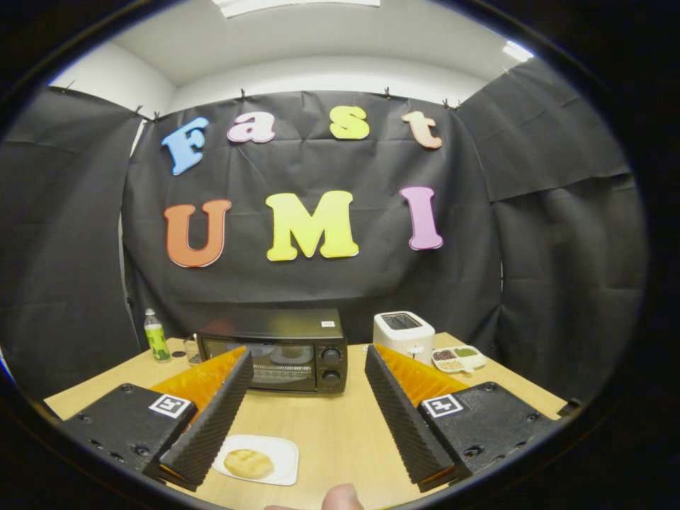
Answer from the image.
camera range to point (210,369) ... 3.8 inches
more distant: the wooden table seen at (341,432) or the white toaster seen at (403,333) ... the white toaster
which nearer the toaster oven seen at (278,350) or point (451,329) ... the toaster oven seen at (278,350)
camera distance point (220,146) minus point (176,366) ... 13.7 inches
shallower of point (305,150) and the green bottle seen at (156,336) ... the green bottle seen at (156,336)
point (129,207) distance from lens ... 27.8 inches
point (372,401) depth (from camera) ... 16.8 inches
